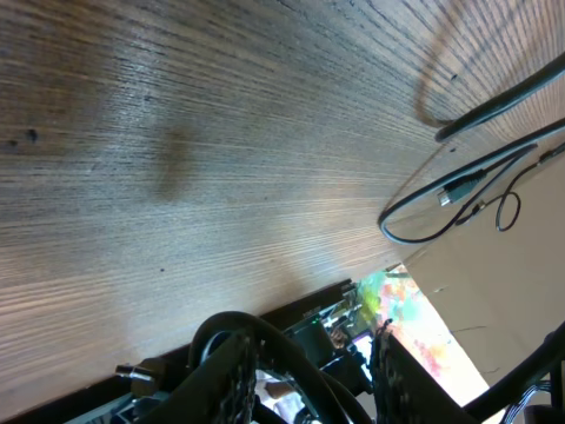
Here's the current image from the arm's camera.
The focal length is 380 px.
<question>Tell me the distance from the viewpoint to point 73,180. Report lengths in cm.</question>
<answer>9.9 cm.</answer>
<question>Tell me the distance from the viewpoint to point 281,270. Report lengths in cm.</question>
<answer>31.5 cm.</answer>
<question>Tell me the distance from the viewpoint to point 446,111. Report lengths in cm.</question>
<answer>18.4 cm.</answer>
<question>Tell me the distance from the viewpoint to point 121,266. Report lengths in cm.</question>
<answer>15.6 cm.</answer>
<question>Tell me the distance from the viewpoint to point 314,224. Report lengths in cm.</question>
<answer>24.5 cm.</answer>
